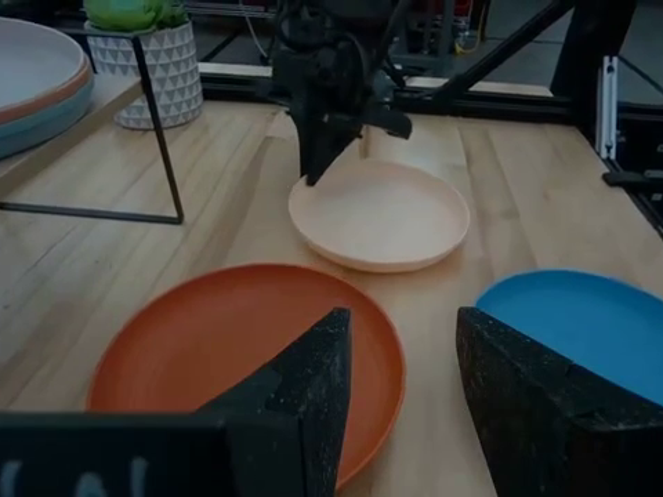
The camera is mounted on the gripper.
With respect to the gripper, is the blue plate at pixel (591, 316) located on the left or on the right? Right, judging by the image.
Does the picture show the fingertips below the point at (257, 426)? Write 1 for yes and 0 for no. 0.
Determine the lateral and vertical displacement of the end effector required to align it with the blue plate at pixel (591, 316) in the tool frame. You'd move 0.172 metres right and 0.119 metres down.
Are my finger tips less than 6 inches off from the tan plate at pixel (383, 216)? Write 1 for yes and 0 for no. 0
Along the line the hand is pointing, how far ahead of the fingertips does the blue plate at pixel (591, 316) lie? 0.231 metres more.
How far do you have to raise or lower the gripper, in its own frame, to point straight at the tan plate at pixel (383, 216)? Shift 0.072 metres down.
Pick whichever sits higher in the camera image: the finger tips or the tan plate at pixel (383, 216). In the camera image, the tan plate at pixel (383, 216) appears higher than the finger tips.
